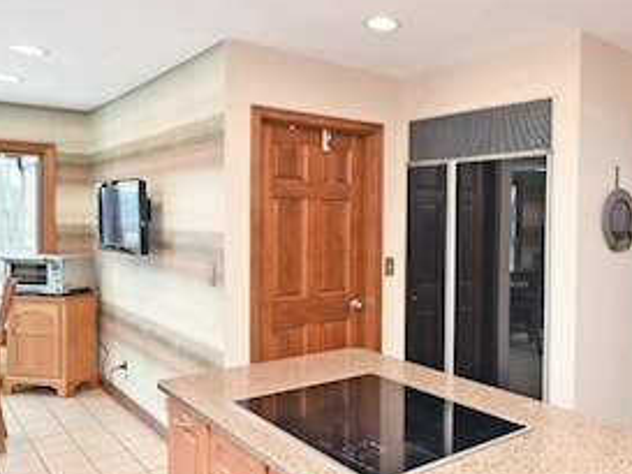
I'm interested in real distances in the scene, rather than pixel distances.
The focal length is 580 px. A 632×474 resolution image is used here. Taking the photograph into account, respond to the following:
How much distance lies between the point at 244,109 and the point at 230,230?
2.21 feet

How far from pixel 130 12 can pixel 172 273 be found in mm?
1686

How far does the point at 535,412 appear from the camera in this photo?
1726 millimetres

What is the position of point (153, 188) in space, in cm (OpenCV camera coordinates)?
(-103, -34, 448)

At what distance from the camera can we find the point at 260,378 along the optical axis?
2321 millimetres

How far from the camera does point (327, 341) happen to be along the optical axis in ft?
12.7

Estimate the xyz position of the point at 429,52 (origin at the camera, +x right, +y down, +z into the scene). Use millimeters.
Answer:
(669, -1067, 3258)

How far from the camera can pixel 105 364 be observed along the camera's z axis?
553 cm

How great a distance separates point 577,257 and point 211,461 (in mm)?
1900

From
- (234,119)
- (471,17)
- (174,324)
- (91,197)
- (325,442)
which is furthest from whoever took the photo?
(91,197)

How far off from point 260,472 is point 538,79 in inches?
92.0

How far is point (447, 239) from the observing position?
356 cm

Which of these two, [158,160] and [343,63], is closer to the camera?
[343,63]

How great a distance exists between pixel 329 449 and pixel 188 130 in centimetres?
274

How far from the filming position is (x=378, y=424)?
1715 millimetres

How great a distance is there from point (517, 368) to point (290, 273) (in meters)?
1.49

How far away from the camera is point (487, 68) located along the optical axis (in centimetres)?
322

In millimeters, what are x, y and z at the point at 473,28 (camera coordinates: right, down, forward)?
(804, -1057, 2808)

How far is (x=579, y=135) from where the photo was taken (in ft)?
8.87

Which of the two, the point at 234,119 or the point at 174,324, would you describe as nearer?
the point at 234,119

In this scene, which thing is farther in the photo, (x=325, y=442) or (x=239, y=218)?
(x=239, y=218)

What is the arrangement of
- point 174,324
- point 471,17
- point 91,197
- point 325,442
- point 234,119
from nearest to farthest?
point 325,442, point 471,17, point 234,119, point 174,324, point 91,197

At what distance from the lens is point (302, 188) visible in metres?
3.76
